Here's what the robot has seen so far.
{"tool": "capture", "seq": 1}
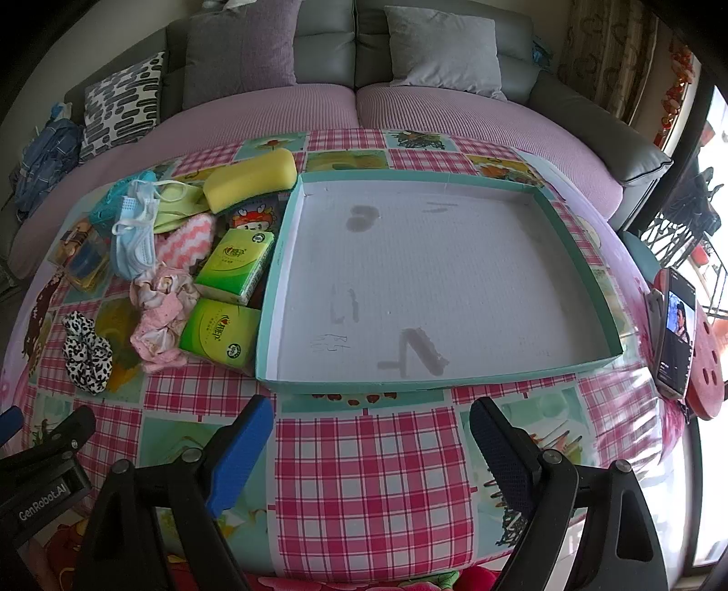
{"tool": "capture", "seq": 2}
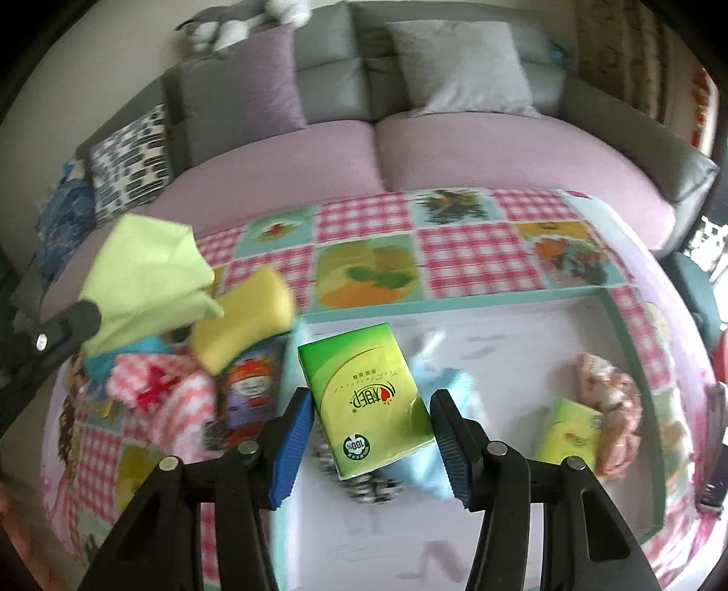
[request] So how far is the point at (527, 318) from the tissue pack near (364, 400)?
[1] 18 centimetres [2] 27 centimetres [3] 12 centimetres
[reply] 1
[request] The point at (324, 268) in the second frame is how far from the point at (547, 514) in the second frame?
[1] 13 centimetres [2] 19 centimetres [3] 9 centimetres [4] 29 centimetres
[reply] 4
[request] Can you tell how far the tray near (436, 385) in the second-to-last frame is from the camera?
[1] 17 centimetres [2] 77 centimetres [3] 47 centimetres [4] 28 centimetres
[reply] 1
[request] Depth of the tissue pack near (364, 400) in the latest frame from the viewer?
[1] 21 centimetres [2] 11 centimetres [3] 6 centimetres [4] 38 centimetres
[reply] 2
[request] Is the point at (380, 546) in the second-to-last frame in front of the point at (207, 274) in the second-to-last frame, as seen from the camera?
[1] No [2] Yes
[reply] 2
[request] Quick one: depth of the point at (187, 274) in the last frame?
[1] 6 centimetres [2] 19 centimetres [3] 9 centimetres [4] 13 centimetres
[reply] 4
